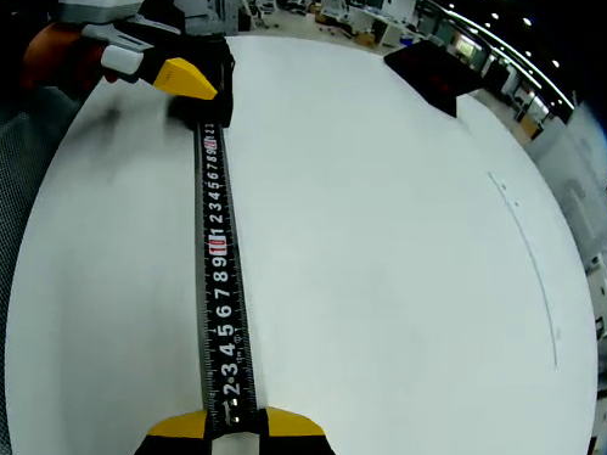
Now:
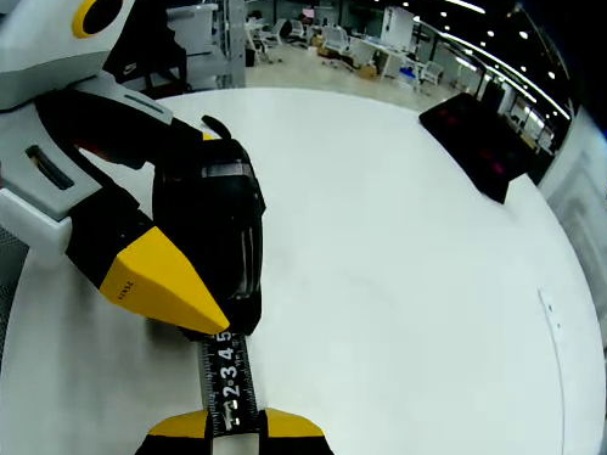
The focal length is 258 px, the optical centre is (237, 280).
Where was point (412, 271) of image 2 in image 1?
[348, 111]
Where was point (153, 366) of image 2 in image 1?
[171, 142]
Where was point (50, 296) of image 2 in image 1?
[95, 131]
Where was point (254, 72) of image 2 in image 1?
[249, 35]
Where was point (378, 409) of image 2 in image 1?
[326, 161]
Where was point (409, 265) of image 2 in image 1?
[345, 108]
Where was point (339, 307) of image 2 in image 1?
[292, 116]
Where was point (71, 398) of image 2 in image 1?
[106, 169]
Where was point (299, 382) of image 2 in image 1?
[266, 142]
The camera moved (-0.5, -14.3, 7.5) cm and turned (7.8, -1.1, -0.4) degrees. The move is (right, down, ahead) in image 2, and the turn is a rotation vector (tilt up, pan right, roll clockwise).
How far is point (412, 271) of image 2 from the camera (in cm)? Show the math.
Same point in image 1: (348, 111)
Lens distortion: too large to triangulate
Depth ≈ 15.8 cm
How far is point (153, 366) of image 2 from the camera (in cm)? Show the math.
Same point in image 1: (171, 142)
Lens distortion: too large to triangulate
Depth ≈ 13.7 cm
